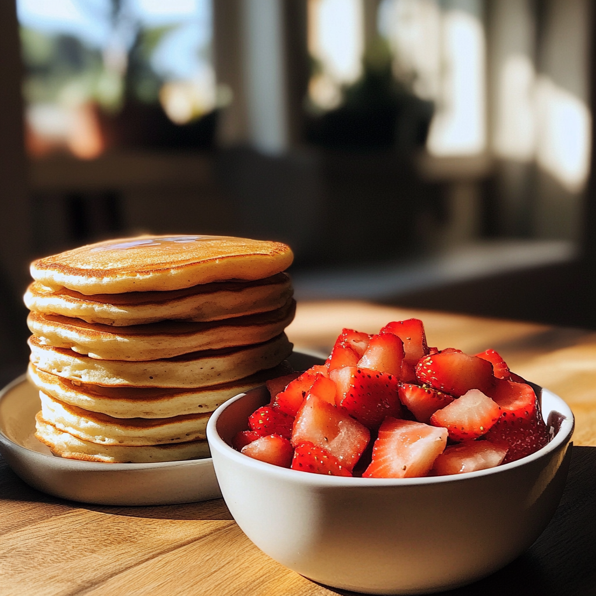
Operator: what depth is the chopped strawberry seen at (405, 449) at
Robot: approximately 35.3cm
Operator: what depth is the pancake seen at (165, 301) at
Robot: approximately 43.4cm
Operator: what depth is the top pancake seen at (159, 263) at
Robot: approximately 43.4cm
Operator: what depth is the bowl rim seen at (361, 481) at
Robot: approximately 33.9cm
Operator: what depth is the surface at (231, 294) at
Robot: approximately 44.8cm
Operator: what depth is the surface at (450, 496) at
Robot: approximately 33.8cm
